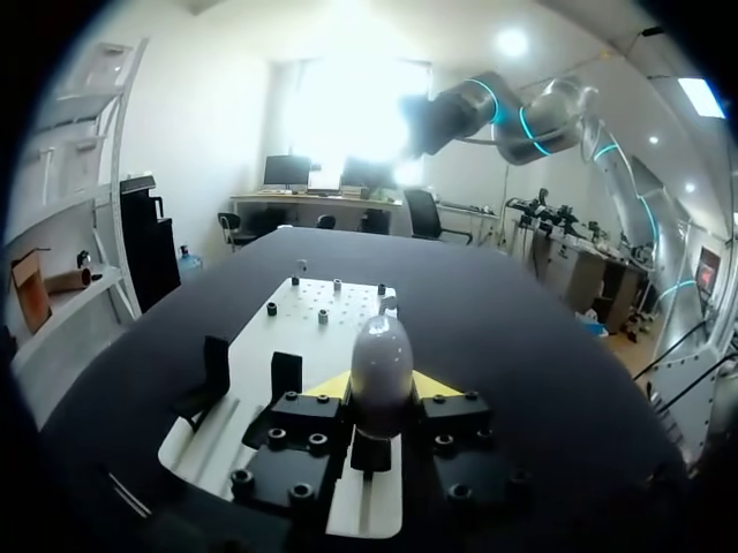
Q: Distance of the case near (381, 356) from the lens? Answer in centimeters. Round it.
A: Roughly 8cm from the viewpoint.
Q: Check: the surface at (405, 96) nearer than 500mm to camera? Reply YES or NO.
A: YES
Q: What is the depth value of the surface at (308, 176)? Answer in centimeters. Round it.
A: 221cm or so.
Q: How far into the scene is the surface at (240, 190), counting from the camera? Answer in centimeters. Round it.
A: Around 208cm.
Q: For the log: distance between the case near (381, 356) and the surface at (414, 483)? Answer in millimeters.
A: I'd say 97mm.
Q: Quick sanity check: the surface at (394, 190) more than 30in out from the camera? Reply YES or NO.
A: YES
